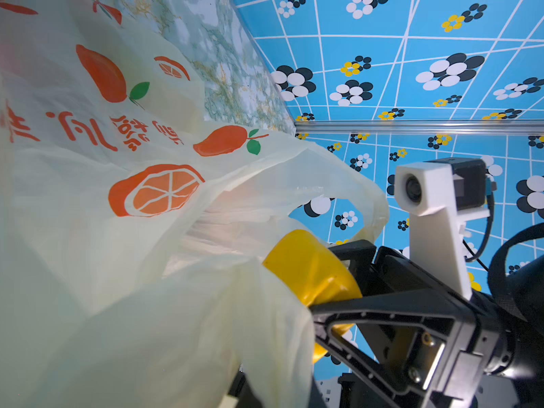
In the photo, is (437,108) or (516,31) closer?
(516,31)

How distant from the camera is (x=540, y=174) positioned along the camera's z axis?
0.644 m

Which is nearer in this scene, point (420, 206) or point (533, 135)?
point (420, 206)

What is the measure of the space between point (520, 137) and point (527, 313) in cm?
83.1

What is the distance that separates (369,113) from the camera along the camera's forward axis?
0.781m

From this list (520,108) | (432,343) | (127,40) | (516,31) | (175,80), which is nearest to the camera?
(432,343)

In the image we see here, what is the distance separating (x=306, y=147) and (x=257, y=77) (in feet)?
1.518

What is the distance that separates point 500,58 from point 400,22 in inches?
10.18

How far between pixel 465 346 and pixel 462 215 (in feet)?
0.235

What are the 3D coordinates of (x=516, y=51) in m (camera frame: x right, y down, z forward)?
(0.543, -0.316, 0.467)

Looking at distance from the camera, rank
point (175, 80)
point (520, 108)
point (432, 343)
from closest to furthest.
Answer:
point (432, 343) < point (175, 80) < point (520, 108)

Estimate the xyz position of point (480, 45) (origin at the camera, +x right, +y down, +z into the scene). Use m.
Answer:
(0.463, -0.328, 0.470)

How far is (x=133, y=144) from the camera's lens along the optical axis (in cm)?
18.6

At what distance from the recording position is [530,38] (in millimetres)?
435

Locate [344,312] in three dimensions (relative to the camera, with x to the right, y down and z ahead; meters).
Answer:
(0.043, 0.058, 0.136)

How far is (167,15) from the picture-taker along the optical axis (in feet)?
1.050

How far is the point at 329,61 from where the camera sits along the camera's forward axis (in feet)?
1.950

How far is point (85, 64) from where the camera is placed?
0.594 ft

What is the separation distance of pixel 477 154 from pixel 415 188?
2.641 feet

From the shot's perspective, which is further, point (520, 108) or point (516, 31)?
point (520, 108)

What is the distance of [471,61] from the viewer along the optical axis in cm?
51.1

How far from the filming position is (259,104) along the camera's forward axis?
1.974 feet

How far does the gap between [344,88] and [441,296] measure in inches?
26.76
